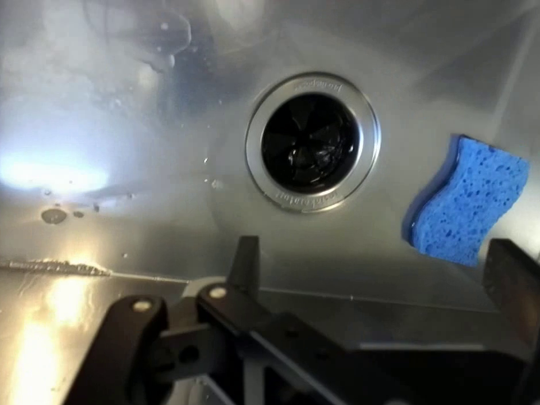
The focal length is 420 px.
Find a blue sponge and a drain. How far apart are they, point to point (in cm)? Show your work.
Blue sponge: at (470, 200), depth ~ 38.8 cm
Drain: at (311, 143), depth ~ 39.4 cm
Offset in the image plane ~ 15.5 cm
Depth offset = 39.4 - 38.8 = 0.6 cm
Straight-line distance = sqrt(offset in the image plane**2 + depth offset**2) = sqrt(15.5**2 + 0.6**2) = 15.5 cm
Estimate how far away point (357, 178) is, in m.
0.383
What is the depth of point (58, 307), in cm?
30.8
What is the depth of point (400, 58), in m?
0.349
